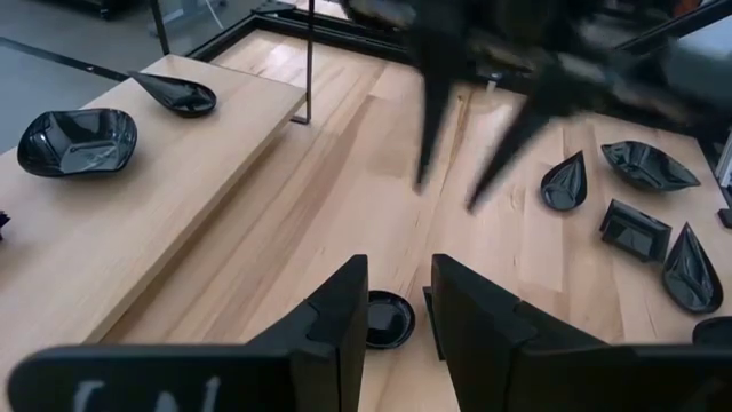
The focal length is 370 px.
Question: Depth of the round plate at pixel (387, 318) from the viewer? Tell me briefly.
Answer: 29.7 centimetres.

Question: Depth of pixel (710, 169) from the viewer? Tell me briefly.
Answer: 49.9 centimetres.

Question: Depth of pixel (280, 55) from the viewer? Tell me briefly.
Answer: 59.2 centimetres.

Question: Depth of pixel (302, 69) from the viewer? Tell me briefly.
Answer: 56.8 centimetres.

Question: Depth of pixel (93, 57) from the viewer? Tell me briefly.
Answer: 209.5 centimetres.

